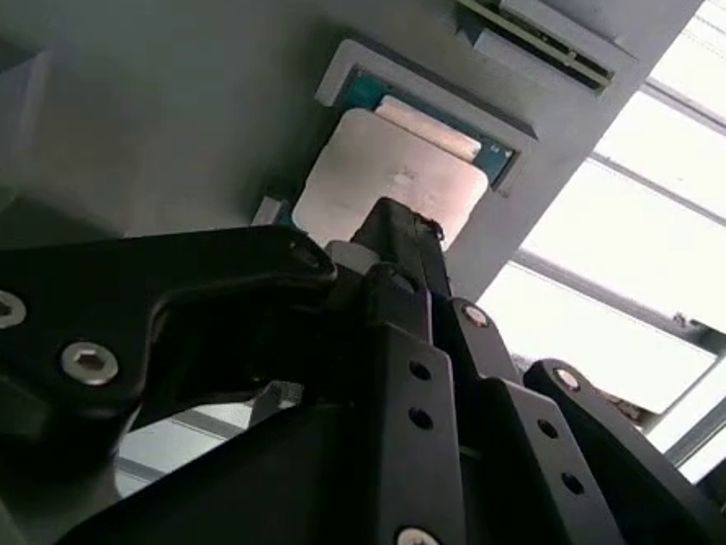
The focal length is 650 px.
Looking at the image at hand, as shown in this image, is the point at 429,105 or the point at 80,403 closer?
the point at 80,403

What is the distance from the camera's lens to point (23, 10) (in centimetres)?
16.4

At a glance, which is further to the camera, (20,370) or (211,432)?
(211,432)

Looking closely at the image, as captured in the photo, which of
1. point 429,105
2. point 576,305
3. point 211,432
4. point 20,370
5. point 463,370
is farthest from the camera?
point 211,432

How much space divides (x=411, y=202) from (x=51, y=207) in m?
0.109

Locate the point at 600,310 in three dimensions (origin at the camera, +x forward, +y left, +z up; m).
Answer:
(0.215, -0.079, -0.012)

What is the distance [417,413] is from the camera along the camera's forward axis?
84 millimetres

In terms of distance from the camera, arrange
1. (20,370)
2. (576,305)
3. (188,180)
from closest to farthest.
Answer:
(20,370) < (188,180) < (576,305)

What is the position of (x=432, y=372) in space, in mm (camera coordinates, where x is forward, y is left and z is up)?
(94, -10, -14)

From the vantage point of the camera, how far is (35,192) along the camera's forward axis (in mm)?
191

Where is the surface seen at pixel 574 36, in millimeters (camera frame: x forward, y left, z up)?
(143, -47, 52)

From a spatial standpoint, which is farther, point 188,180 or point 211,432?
point 211,432

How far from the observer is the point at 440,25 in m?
0.163

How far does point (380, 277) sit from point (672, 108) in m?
0.114

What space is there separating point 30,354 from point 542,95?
143 millimetres

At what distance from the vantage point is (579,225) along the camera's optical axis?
19.9 cm

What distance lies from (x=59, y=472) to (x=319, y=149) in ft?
0.419

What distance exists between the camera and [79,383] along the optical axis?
0.067 m

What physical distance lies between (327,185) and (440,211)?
31 mm

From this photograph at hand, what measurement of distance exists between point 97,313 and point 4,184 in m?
0.139

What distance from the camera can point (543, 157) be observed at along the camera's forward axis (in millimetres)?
180

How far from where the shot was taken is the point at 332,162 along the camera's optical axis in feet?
0.552

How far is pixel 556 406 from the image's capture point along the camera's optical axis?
0.102 m
